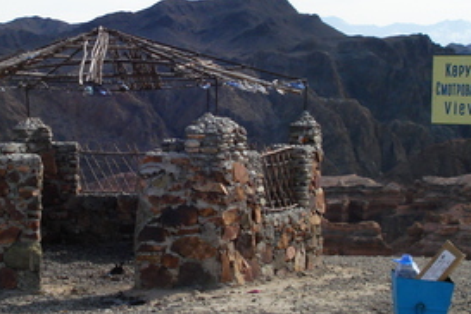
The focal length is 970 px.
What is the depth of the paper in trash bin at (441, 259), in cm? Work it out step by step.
Edges: (453, 244), (423, 280)
Actual size ≈ 32.3 cm
Size in the image = √((453 - 423)² + (280 - 244)²) = 47 px
Depth = focal length × actual size / size in the image = 970 × 32.3 / 47 = 666.6 cm
